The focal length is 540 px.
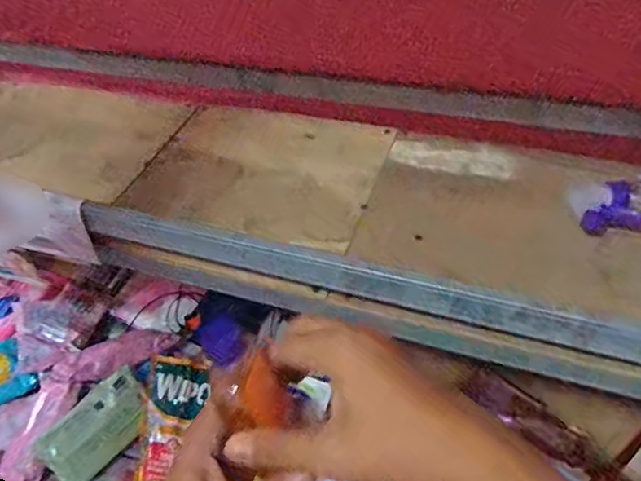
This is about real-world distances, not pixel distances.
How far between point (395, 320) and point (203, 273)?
21.5 cm

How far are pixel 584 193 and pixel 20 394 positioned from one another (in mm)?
921

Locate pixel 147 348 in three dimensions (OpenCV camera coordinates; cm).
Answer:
(-29.3, 18.2, 89.0)

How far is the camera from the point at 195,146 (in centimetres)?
72.6

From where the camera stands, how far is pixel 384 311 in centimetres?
51.1

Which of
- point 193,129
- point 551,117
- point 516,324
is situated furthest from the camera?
point 193,129

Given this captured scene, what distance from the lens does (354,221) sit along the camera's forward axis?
24.06 inches

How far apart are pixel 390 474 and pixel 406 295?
202 mm

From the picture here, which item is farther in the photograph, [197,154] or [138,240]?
[197,154]

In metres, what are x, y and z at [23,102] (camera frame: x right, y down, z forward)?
(-0.475, -0.221, 0.830)

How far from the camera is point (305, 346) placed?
1.837 feet

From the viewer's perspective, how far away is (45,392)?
834 millimetres

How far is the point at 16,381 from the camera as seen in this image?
0.906 meters

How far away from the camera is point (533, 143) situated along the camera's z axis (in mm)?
675

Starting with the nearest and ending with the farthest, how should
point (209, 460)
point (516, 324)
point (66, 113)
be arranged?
point (209, 460) < point (516, 324) < point (66, 113)

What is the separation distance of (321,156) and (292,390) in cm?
44.4

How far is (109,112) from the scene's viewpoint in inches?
33.07

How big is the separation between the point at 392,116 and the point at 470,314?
1.125 feet

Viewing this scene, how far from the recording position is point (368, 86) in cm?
70.7

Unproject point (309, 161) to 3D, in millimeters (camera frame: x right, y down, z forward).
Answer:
(-14, -105, 705)

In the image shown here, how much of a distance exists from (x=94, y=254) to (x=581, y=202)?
0.538 m

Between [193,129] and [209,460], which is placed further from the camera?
[193,129]

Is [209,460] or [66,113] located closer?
[209,460]
